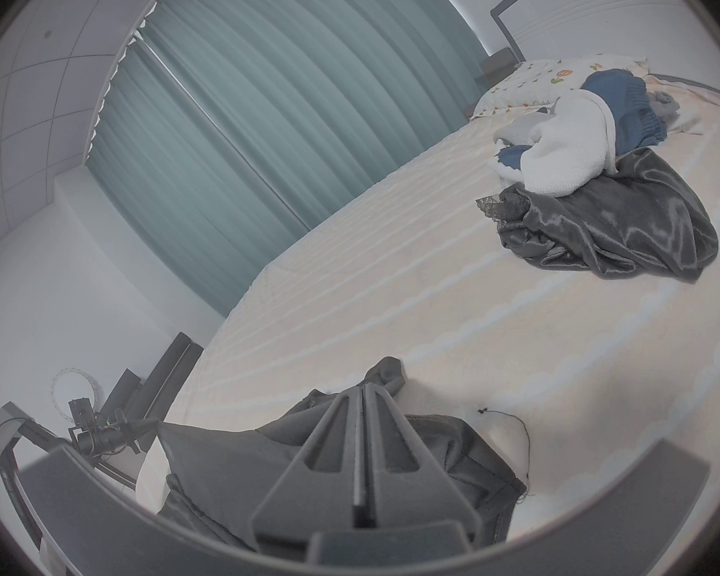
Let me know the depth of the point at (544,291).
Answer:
0.16m
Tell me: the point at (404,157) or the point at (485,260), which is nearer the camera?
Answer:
the point at (485,260)
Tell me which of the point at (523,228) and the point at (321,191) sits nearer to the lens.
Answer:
the point at (523,228)
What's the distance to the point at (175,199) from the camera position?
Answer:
1.40m
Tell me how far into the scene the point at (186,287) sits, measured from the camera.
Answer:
1.95m
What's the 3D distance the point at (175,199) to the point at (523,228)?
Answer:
2.24m
